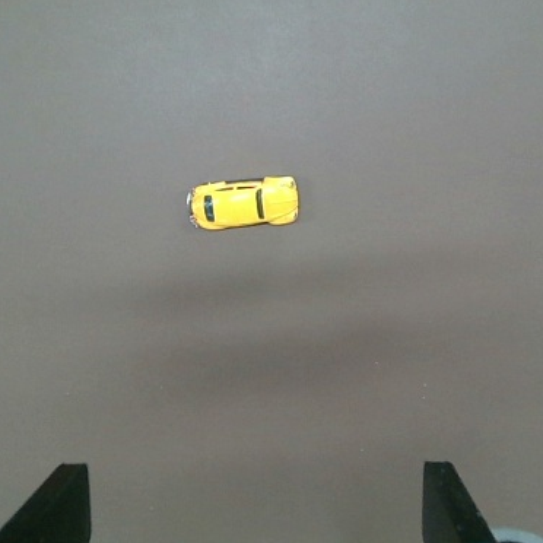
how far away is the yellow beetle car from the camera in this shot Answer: It's about 55.2 centimeters away.
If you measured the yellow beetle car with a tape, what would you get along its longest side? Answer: Around 10.8 centimeters long.
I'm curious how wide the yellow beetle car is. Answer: It's about 4.4 centimeters across.
